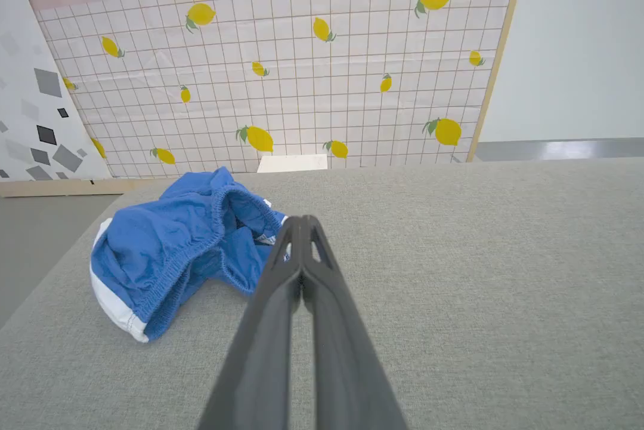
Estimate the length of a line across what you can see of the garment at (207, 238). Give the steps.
Physical size ≈ 16.1 cm
Edge pixels: (98, 299), (269, 205)
Size in pixels = √((269 - 98)² + (299 - 205)²) = 195 px
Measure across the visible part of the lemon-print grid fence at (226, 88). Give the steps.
Physical size ≈ 122.6 cm
Edge pixels: (74, 88), (485, 88)
Size in pixels = 485 - 74 = 411 px
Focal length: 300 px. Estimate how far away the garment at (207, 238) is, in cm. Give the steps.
Depth = focal length · physical size / size in pixels = 300 · 16.1 / 195 = 24.8 cm
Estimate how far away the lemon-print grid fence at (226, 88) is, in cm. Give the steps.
Depth = focal length · physical size / size in pixels = 300 · 122.6 / 411 = 89.5 cm
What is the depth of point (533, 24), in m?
0.863
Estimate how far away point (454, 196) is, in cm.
36.5
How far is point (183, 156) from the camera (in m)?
1.022
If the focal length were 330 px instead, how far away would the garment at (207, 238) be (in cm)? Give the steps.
Depth = focal length · physical size / size in pixels = 330 · 16.1 / 195 = 27.2 cm
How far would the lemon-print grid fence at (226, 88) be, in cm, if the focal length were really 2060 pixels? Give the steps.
Depth = focal length · physical size / size in pixels = 2060 · 122.6 / 411 = 614.5 cm
